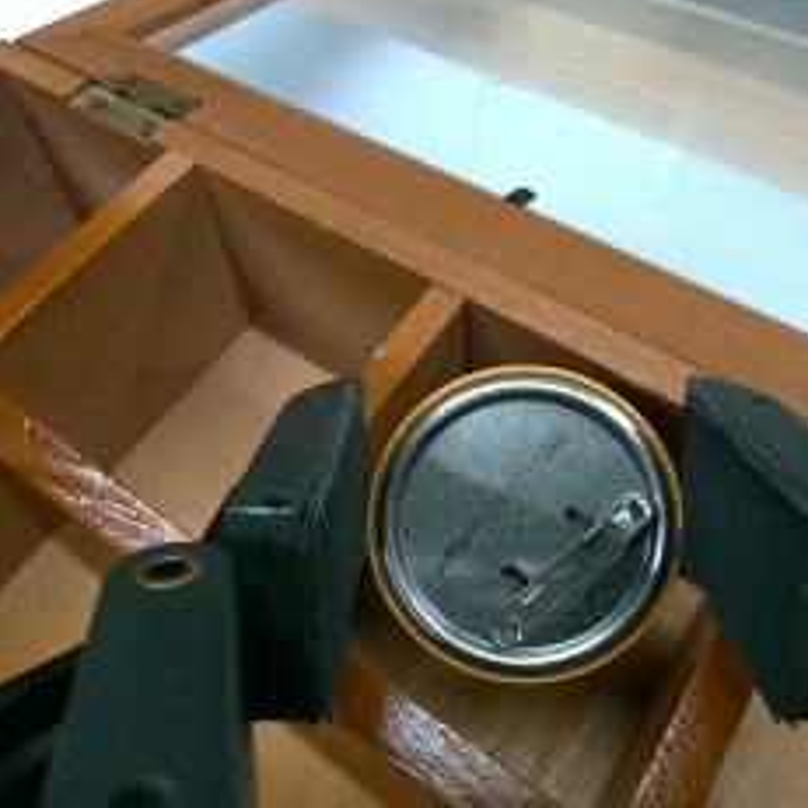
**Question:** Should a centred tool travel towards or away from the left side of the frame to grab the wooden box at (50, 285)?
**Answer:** towards

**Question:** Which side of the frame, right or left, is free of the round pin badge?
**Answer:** left

